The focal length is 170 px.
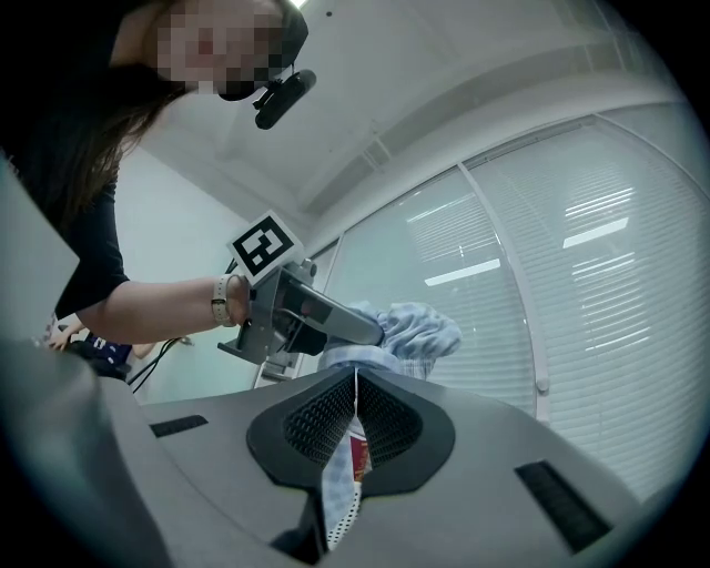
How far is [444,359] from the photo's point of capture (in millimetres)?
447

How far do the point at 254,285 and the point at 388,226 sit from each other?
0.99 meters

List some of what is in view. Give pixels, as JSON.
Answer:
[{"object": "basket", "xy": [335, 500]}]

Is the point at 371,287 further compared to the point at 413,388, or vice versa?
the point at 371,287

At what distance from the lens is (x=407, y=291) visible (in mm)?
676

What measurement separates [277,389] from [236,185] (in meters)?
2.83

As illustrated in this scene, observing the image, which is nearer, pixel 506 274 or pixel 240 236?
pixel 240 236

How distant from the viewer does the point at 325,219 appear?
219.5 centimetres

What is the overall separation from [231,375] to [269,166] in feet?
8.95

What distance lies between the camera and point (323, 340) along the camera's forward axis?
0.651 feet

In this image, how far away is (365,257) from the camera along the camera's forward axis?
102.6cm

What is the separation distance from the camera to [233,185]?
1.83 meters

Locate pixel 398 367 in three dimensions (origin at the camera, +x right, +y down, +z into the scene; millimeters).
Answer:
(39, 76, 141)

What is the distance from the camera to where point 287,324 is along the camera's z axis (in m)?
0.18

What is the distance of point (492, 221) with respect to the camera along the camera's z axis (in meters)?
0.52

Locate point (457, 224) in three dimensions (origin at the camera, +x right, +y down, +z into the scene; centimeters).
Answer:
(44.3, -26.0, 64.5)

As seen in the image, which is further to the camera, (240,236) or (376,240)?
(376,240)

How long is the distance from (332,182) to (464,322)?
227.2 centimetres
